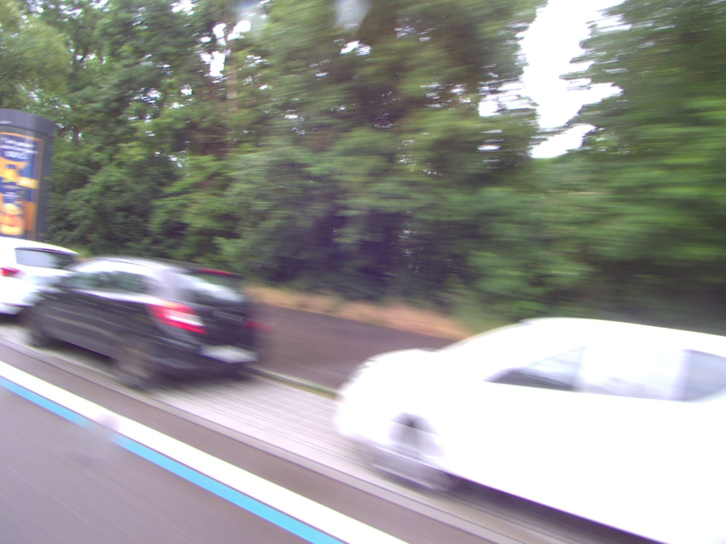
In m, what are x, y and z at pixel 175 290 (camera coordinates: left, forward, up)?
(2.12, 5.06, -0.21)

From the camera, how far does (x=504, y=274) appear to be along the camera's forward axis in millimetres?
10401

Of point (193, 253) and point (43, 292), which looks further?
point (193, 253)

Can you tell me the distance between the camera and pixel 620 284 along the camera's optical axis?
1194cm

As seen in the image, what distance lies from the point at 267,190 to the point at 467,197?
16.5ft

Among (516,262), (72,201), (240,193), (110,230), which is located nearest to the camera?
(516,262)

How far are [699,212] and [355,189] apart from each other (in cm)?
693

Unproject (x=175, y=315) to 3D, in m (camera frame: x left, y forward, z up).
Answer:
(2.08, 4.95, -0.47)

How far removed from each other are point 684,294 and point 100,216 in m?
20.9

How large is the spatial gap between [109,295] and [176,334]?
126cm

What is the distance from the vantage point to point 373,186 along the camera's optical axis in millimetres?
10532

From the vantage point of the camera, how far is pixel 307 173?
12.0 meters

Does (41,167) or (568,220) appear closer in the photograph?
(568,220)

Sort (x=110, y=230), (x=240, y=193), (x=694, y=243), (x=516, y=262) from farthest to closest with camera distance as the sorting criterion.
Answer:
(x=110, y=230) > (x=240, y=193) > (x=516, y=262) > (x=694, y=243)

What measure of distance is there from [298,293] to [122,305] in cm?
901

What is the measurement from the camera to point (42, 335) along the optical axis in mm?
6207

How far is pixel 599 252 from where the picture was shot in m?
10.2

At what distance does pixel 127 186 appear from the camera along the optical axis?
1794cm

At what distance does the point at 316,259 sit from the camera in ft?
42.5

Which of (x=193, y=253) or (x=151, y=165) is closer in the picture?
(x=193, y=253)

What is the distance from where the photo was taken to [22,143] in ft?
44.5

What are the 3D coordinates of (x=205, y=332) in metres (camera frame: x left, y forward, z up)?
(1.84, 5.22, -0.69)

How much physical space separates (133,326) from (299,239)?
8376 millimetres
